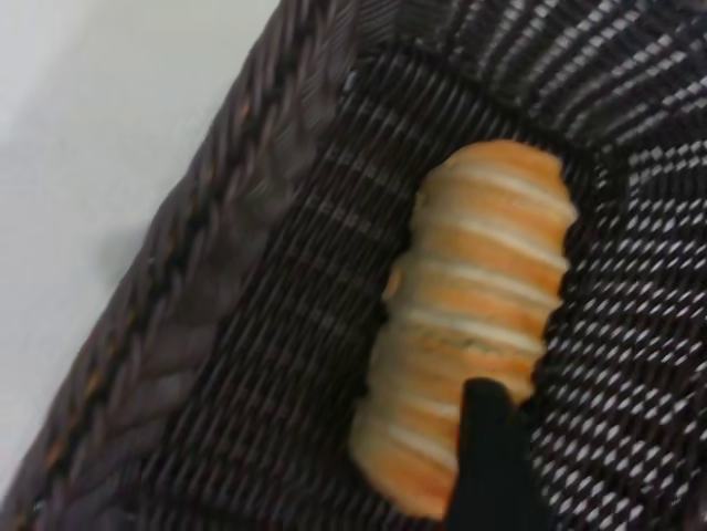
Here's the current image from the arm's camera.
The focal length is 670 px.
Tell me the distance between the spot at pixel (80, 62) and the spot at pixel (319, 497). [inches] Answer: Roughly 8.2in.
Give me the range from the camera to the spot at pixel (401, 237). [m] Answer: I'd estimate 0.314m.
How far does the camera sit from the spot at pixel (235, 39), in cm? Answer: Close to 28.9cm.
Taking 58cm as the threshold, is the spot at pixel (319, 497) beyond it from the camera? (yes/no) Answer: no
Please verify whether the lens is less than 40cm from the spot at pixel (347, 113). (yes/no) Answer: yes
